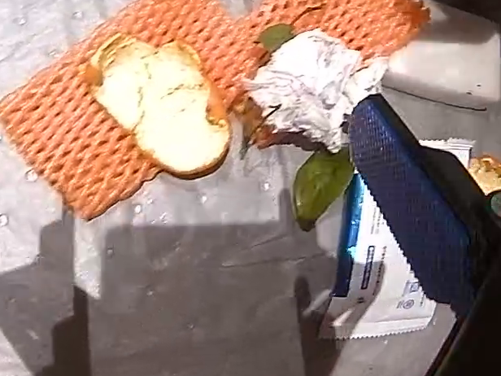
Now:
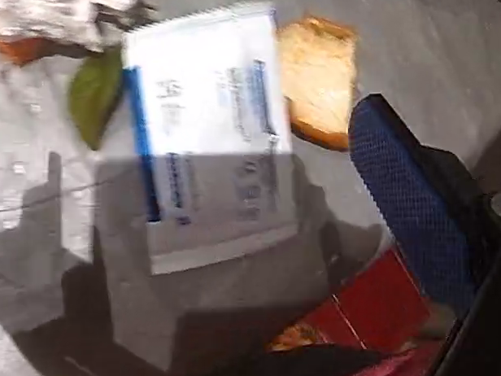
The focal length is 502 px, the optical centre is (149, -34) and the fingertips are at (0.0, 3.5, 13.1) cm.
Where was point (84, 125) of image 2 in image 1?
[304, 210]
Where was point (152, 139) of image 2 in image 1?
[360, 233]
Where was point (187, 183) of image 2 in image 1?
[375, 272]
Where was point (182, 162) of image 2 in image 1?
[377, 255]
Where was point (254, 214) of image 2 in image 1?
[408, 305]
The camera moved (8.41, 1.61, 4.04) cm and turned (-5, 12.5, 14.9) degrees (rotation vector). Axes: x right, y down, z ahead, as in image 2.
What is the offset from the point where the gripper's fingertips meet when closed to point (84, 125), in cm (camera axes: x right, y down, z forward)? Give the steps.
Same point in image 1: (304, 210)
Lens distortion: too large to triangulate
Depth by eye ≈ 21.0 cm
Right of the camera ≈ -2.9 cm
Down from the camera ≈ 6.9 cm
From the fingertips = (right, down, depth) - fingertips = (-2.9, 6.9, 21.0) - (0.0, 3.5, 13.1) = (-2.9, 3.4, 7.9) cm
Between the fingers? no
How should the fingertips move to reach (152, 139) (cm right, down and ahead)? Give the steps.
Same point in image 1: (360, 233)
Lens distortion: too large to triangulate
Depth by eye ≈ 20.0 cm
Right of the camera ≈ 0.1 cm
Down from the camera ≈ 7.2 cm
From the fingertips = (right, down, depth) - fingertips = (0.1, 7.2, 20.0) - (0.0, 3.5, 13.1) = (0.1, 3.7, 6.9) cm
Between the fingers? no
